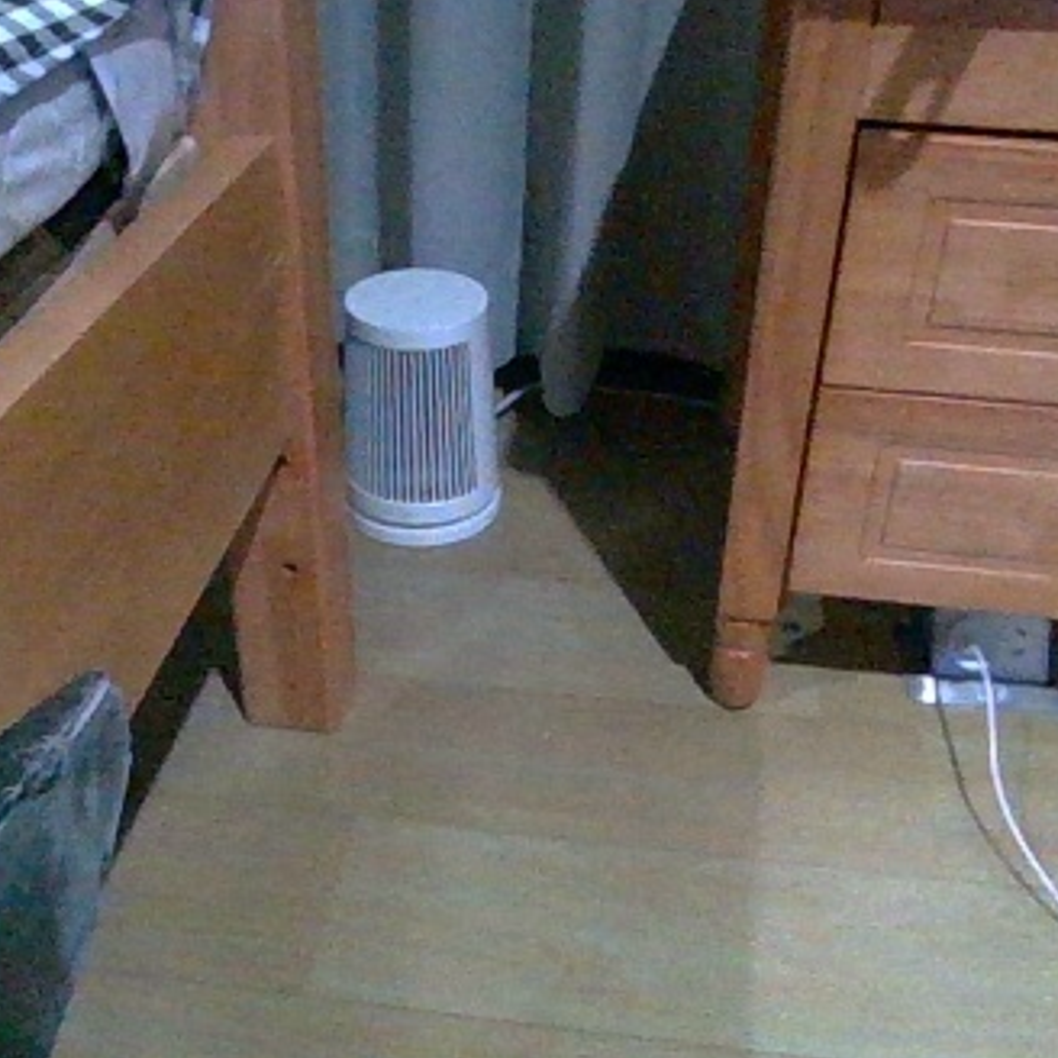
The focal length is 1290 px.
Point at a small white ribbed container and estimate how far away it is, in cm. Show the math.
Position in the image: (417, 359)
Endpoints: (414, 269), (427, 543)
Apparent size = √((427 - 414)² + (543 - 269)²) = 274 px
True size ≈ 20.9 cm
Depth = focal length × true size / apparent size = 1290 × 20.9 / 274 = 98.4 cm
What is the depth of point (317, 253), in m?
0.670
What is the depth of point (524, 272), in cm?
99.8
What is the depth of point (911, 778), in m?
0.796
